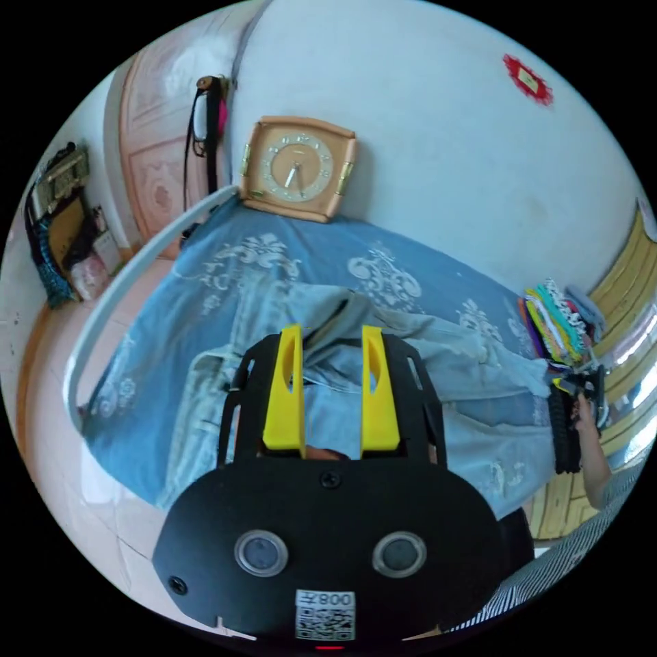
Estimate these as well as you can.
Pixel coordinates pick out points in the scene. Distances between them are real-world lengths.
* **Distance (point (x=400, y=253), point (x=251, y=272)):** 612mm.
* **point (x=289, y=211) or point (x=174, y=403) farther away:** Point (x=289, y=211).
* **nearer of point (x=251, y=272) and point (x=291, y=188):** Point (x=251, y=272).
